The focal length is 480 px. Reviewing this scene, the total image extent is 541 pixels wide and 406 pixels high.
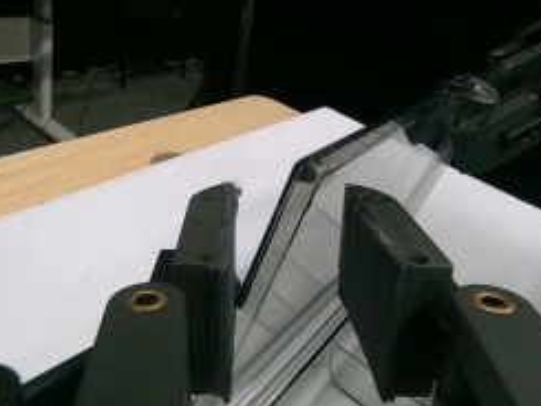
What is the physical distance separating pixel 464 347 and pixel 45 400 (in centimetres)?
5.6

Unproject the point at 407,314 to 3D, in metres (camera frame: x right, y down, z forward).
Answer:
(0.022, 0.018, 0.077)

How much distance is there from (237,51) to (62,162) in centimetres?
111.7

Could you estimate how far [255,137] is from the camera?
0.48 metres

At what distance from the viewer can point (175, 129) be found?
0.50 m

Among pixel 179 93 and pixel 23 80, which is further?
pixel 179 93

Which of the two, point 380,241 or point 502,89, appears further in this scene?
point 502,89

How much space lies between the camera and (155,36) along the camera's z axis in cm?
224.4

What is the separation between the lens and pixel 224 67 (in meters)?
1.48

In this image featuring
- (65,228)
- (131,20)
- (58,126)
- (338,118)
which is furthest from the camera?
(131,20)

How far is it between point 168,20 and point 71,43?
50.1 centimetres

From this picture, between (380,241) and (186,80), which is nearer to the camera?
(380,241)

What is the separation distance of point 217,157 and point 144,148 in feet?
0.25

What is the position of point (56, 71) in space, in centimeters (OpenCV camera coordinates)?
(-91.3, -56.0, 197.2)

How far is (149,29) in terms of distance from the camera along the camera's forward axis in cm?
220.0

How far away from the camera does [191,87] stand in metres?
2.29

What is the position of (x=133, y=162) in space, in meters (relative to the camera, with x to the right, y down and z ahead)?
(-0.125, -0.037, 0.427)

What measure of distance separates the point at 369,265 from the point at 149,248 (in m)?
0.24

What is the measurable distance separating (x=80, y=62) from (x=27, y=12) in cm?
53.6

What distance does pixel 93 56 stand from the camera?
206.9 cm

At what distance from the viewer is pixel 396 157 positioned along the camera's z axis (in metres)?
0.19

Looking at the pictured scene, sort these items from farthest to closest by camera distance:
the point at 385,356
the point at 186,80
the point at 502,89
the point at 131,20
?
the point at 186,80 → the point at 131,20 → the point at 502,89 → the point at 385,356

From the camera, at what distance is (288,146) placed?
0.49 m
